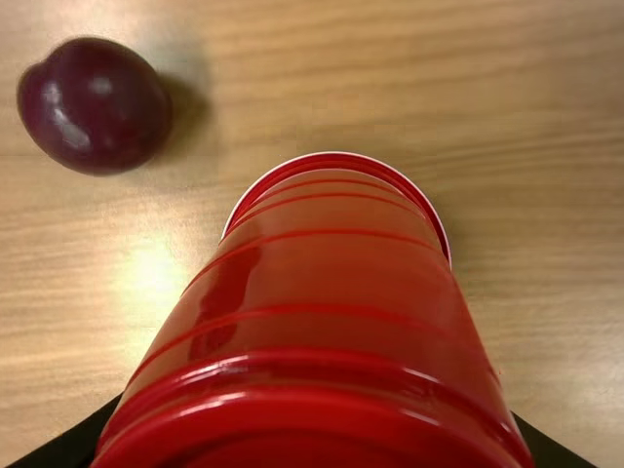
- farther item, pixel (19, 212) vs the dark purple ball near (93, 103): Pixel (19, 212)
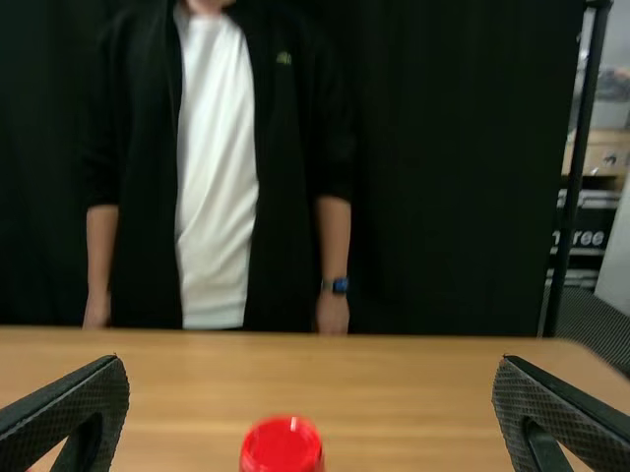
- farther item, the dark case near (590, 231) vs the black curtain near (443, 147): The dark case
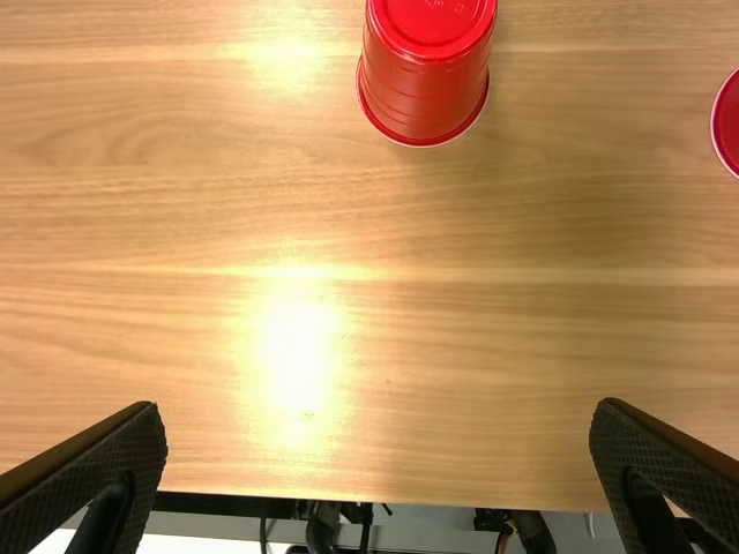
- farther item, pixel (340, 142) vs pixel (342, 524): Pixel (342, 524)
